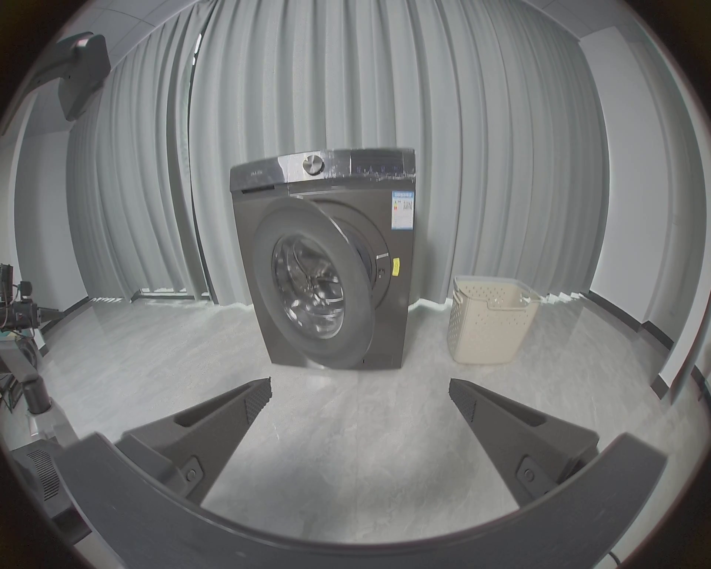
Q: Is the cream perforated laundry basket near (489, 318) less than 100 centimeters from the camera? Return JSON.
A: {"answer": true}
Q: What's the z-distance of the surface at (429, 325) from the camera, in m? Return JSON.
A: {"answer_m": 1.109}
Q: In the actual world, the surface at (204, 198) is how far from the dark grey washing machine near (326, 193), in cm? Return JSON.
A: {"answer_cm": 110.6}
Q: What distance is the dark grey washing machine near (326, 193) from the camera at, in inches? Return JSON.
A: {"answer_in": 20.8}
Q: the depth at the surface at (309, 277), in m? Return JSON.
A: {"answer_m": 0.632}
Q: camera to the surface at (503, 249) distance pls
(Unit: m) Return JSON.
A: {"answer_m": 1.148}
